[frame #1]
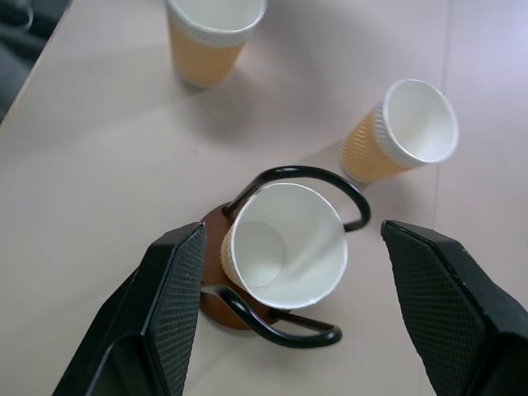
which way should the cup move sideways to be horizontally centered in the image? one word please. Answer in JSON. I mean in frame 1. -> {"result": "left"}
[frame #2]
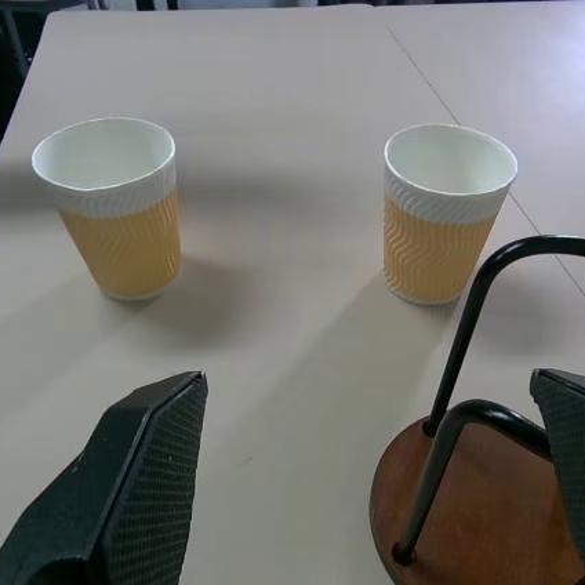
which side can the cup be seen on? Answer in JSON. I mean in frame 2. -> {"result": "right"}
